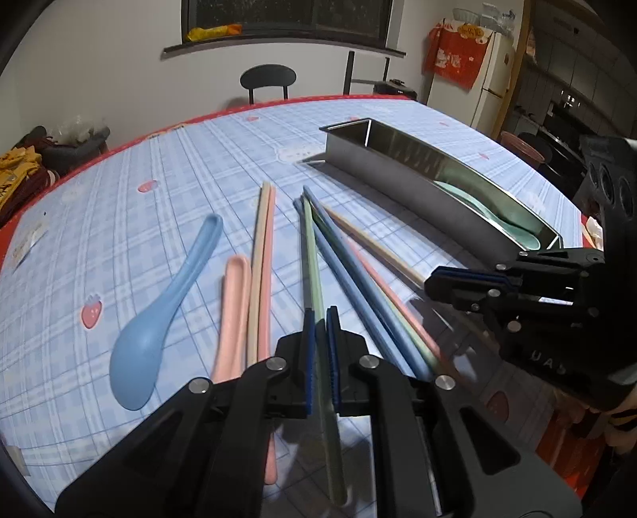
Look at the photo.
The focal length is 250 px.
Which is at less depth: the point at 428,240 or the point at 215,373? the point at 215,373
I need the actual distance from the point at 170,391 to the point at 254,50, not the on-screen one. 130 cm
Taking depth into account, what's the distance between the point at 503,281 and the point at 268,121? 39 cm
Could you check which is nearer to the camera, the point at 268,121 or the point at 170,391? the point at 170,391
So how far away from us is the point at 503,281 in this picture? 12 cm
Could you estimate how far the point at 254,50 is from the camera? 84 cm
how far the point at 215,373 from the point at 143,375 4 cm
